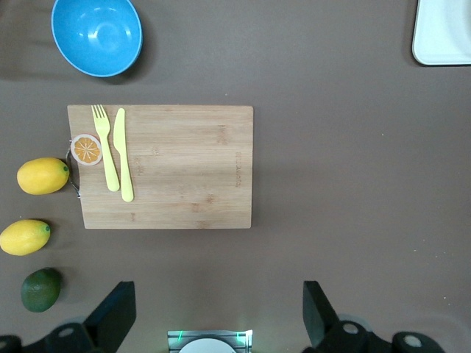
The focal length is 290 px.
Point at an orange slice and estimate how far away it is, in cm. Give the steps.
Pixel: (85, 147)
Edges: (86, 134), (86, 165)
Size in pixels = 165 − 134 = 31 px
Physical size ≈ 5.7 cm
Depth = focal length × physical size / size in pixels = 290 × 5.7 / 31 = 53.3 cm
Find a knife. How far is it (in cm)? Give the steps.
Pixel: (120, 126)
Edges: (117, 113), (127, 201)
Size in pixels = √((127 − 117)² + (201 − 113)²) = 89 px
Physical size ≈ 16.5 cm
Depth = focal length × physical size / size in pixels = 290 × 16.5 / 89 = 53.8 cm
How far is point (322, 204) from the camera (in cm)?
57.7
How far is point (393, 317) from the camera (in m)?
0.656
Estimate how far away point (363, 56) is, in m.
0.508
